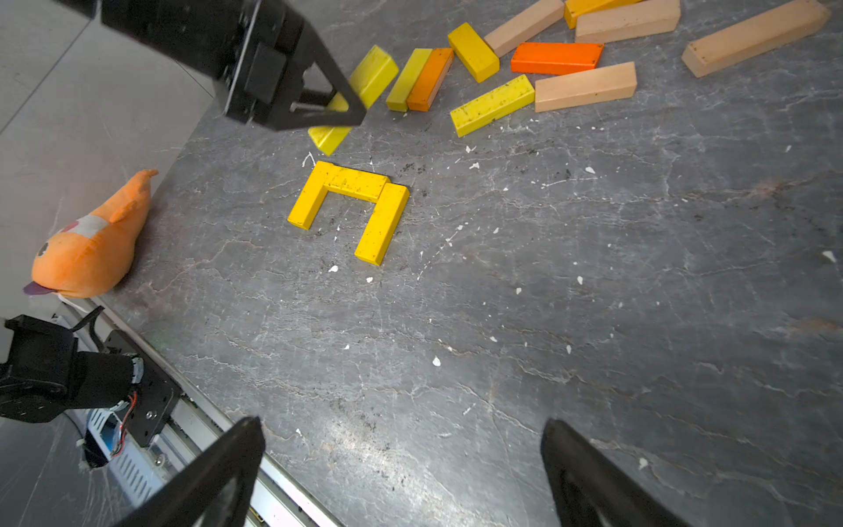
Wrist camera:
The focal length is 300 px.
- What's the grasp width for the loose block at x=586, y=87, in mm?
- 33 mm
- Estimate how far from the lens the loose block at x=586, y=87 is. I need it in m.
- 0.301 m
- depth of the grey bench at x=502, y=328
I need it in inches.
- 10.4 in
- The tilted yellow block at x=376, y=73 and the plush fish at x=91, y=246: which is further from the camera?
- the plush fish
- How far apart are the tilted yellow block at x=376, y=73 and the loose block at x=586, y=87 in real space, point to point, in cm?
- 21.9 cm
